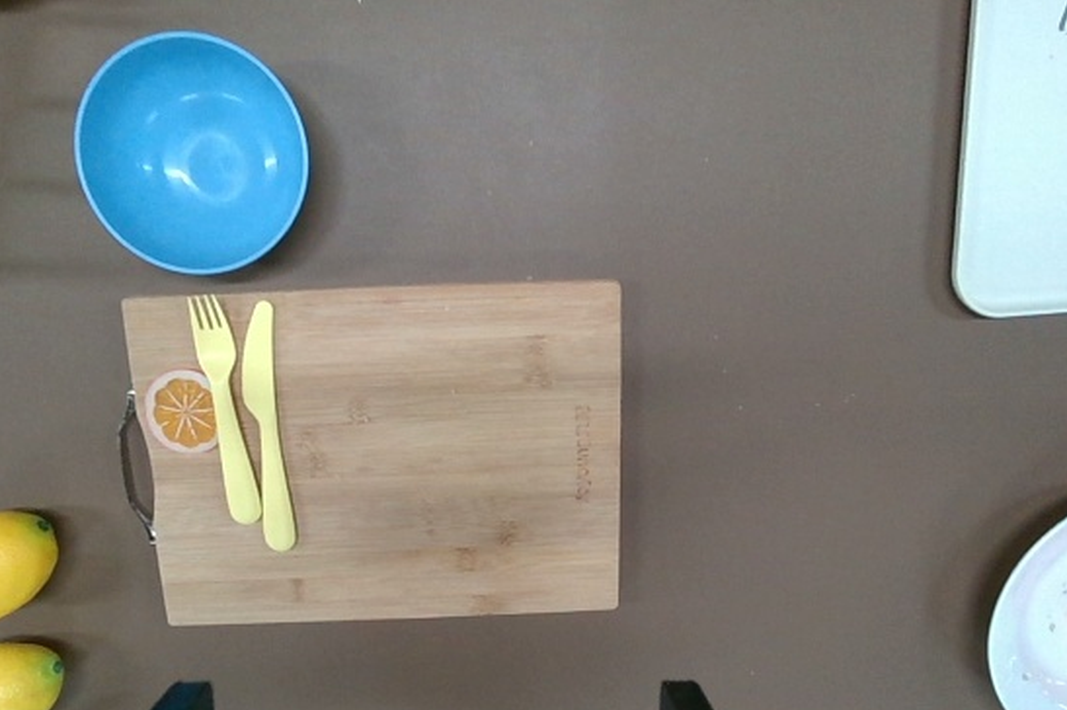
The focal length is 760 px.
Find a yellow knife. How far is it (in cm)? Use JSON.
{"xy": [260, 355], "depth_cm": 50.2}
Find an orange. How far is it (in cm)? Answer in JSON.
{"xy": [178, 394], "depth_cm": 50.6}
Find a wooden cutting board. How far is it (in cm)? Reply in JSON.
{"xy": [451, 412], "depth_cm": 51.6}
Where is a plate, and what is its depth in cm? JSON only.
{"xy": [1046, 658], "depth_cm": 57.3}
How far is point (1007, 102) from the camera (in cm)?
48.9
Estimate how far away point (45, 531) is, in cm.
52.0
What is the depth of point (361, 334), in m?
0.50
